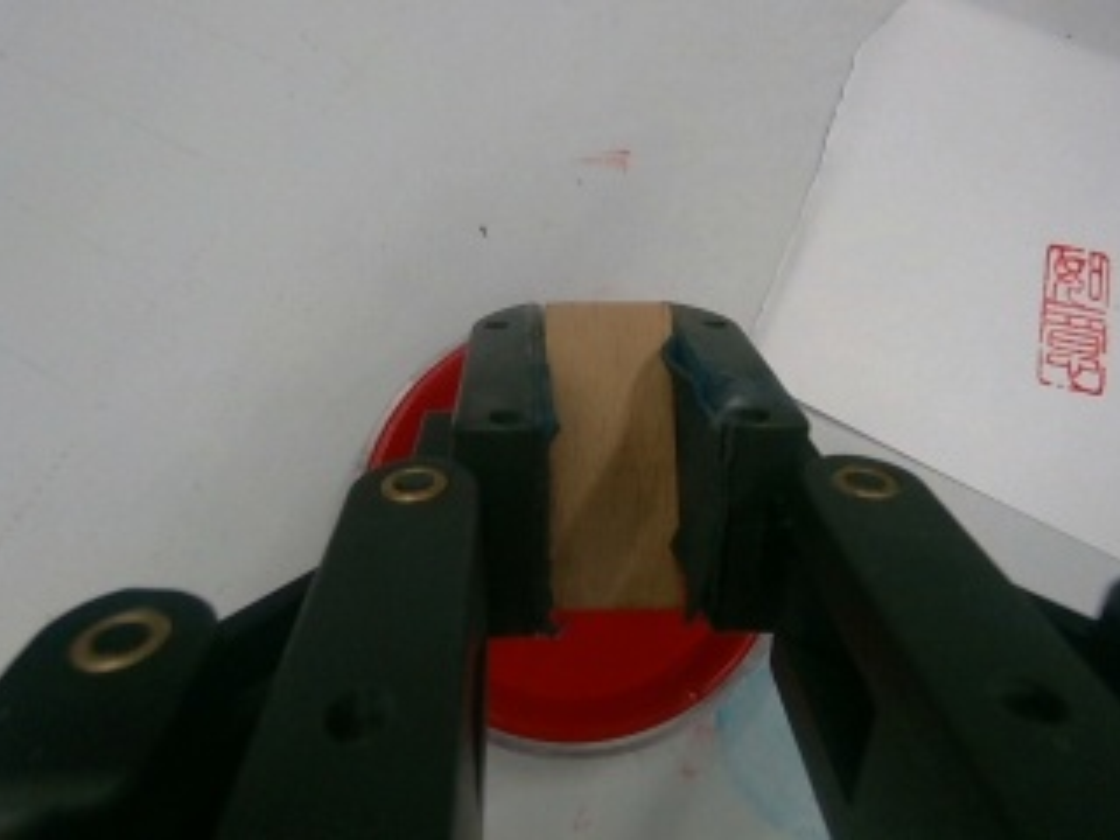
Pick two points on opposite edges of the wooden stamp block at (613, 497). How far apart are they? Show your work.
Actual size ≈ 4.0 cm
Opposite edges: (604, 304), (619, 608)
Size in the image = √((619 - 604)² + (608 - 304)²) = 304 px
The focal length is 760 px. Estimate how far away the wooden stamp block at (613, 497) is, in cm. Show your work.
Depth = focal length · actual size / size in the image = 760 · 4.0 / 304 = 10.0 cm
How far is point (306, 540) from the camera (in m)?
0.150
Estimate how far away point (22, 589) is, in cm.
14.9
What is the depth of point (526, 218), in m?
0.168
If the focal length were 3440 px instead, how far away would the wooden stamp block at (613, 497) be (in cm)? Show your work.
Depth = focal length · actual size / size in the image = 3440 · 4.0 / 304 = 45.3 cm
